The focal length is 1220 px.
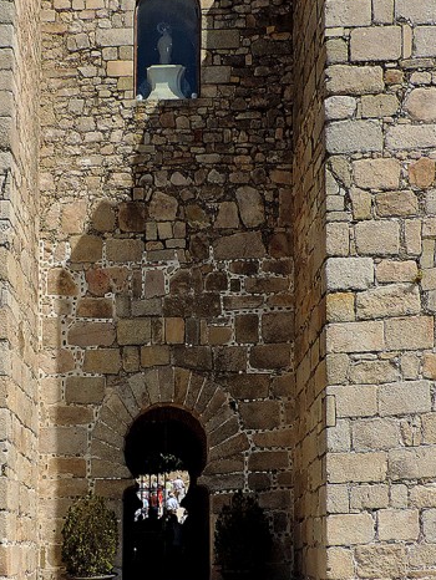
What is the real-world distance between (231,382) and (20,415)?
2.25 m

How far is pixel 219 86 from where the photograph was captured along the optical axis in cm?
1180

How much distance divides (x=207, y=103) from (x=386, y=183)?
3.04 m

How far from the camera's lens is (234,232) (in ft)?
37.9

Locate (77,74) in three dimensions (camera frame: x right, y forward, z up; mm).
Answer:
(-1368, 11787, 2111)

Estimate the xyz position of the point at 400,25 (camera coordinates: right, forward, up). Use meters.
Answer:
(1.40, 9.37, 2.04)

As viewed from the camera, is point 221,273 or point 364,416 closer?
point 364,416

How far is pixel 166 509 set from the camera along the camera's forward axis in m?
16.0

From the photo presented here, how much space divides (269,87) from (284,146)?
24.1 inches

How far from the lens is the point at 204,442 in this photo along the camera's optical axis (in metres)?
11.7

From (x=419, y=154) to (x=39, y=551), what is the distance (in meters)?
4.95

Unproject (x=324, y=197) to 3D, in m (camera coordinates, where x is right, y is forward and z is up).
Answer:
(0.81, 9.27, 0.70)

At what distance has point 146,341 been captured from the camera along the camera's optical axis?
11393 mm

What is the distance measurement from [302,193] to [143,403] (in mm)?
2420

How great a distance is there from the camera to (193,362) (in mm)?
11378

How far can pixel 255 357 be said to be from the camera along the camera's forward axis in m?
11.4

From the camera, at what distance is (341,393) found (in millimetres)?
9006

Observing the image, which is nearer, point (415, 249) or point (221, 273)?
point (415, 249)

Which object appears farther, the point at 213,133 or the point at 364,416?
the point at 213,133

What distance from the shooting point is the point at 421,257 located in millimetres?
9150

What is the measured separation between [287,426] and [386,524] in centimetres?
249
